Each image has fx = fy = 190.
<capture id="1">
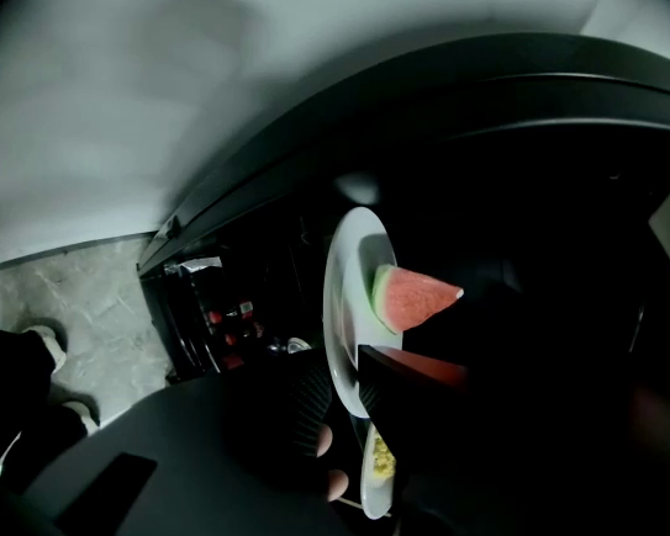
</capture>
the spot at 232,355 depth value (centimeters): 41.2
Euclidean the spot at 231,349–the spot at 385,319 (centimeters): 43.5
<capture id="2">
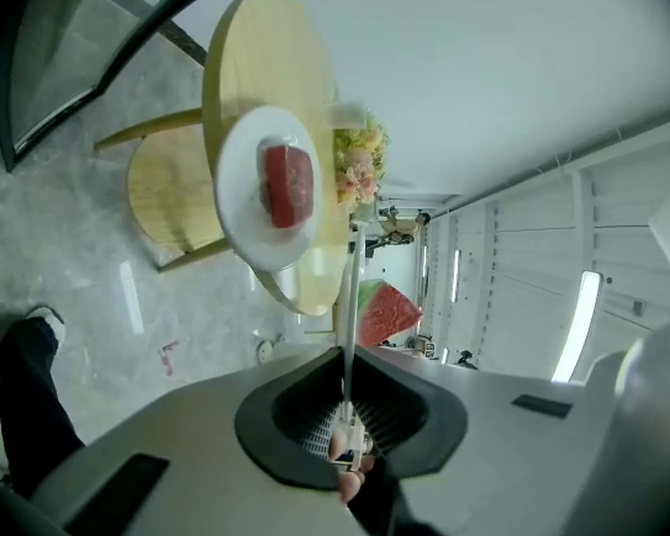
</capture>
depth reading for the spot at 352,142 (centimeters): 37.6
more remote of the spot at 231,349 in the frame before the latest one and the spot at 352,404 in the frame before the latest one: spot at 231,349 in the frame before the latest one
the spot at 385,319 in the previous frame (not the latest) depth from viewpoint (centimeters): 14.4
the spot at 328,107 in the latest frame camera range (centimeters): 28.7
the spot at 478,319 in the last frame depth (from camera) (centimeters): 282.2
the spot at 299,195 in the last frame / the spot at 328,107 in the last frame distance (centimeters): 29.3
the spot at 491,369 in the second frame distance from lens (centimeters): 239.0
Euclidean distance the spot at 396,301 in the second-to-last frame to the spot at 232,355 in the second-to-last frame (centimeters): 45.1
